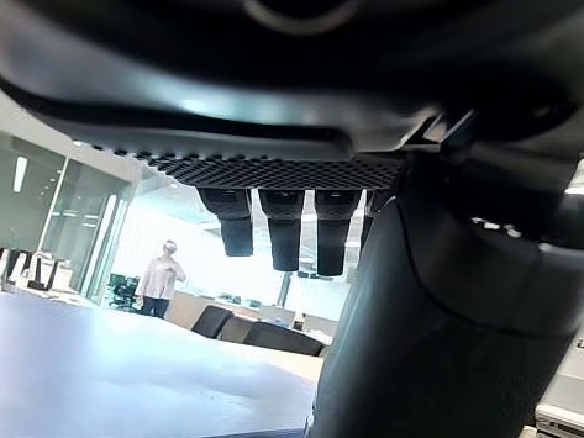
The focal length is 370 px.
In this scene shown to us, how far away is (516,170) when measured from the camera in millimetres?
52

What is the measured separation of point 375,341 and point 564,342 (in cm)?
2.9

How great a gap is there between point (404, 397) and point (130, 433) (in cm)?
8.7

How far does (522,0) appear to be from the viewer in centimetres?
4.0

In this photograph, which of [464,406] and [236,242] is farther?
[236,242]

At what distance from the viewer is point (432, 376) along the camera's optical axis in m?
0.058

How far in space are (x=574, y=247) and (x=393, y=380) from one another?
0.035m

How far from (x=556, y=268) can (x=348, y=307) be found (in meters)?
0.037

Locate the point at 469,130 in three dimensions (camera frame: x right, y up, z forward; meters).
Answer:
(0.025, 0.012, 0.052)

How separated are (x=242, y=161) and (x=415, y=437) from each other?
0.061 m

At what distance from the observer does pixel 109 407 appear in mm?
122

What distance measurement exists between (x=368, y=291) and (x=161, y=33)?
48mm

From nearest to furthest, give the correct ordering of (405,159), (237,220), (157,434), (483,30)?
(483,30), (405,159), (157,434), (237,220)

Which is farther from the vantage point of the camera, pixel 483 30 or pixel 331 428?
pixel 331 428

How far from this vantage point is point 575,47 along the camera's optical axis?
1.66 inches

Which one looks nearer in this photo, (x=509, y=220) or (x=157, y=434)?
(x=509, y=220)

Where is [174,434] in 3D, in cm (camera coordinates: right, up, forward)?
(-3.6, -6.6, 11.2)

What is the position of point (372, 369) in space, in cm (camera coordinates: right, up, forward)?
(1.4, -2.6, 6.3)

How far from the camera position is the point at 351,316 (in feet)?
0.230

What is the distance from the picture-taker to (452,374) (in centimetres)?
5.7

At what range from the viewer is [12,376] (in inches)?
5.21

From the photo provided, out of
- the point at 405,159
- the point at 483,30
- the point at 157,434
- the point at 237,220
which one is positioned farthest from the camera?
the point at 237,220

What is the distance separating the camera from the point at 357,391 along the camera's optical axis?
65 mm
